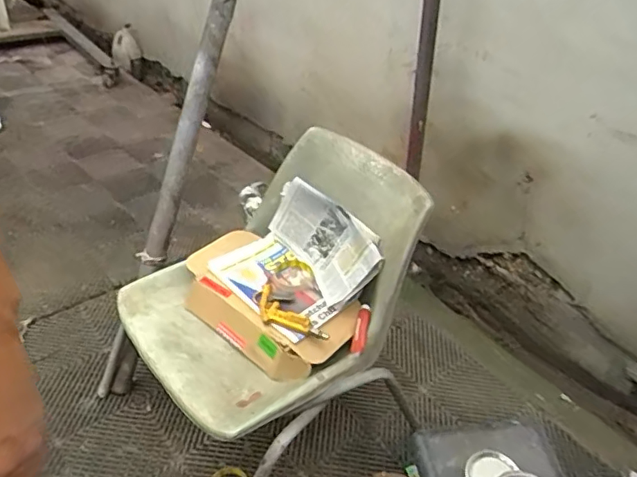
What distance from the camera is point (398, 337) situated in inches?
60.44

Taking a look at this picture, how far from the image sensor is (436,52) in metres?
1.56

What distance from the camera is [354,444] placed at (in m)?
1.32

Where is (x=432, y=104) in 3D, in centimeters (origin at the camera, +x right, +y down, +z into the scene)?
(35.0, -41.4, 169.8)

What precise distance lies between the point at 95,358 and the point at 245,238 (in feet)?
1.83

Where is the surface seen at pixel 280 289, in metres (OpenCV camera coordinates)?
(-0.079, 0.104, 1.130)

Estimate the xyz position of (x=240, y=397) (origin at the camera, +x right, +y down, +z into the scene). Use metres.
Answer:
(-0.141, 0.290, 1.003)

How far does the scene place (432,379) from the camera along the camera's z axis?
147.7 cm

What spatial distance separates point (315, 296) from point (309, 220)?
0.17m

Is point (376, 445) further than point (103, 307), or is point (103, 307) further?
point (103, 307)

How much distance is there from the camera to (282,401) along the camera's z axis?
98.3cm

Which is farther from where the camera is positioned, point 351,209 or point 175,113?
point 175,113

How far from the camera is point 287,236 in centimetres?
120.9

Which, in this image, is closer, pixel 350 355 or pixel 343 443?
pixel 350 355

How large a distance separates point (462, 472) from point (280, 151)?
5.859 feet

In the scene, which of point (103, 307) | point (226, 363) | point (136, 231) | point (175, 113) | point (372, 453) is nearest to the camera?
point (226, 363)

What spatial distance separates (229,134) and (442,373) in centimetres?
168.1

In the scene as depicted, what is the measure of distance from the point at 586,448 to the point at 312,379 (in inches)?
30.58

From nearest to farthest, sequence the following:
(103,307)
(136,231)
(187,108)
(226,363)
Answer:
(226,363), (187,108), (103,307), (136,231)

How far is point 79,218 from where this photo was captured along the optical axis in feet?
6.46

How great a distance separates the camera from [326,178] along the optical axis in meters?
1.15

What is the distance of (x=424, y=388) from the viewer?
143.9 centimetres

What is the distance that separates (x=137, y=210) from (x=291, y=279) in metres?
1.05
